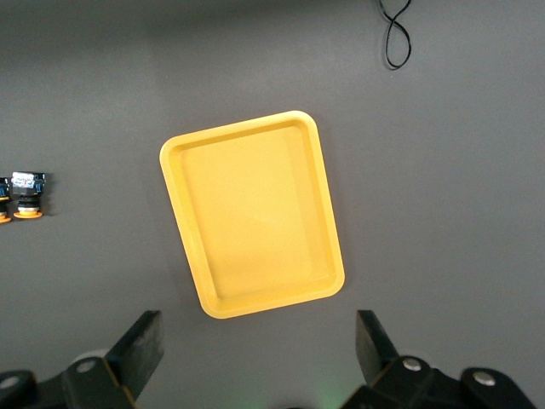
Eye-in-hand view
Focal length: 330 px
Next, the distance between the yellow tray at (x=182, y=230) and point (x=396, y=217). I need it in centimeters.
38.4
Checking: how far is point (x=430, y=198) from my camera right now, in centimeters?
59.7
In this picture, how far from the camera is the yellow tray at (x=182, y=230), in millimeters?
570
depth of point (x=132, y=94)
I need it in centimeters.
55.3
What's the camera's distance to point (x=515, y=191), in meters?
0.598
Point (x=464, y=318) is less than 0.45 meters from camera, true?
No.
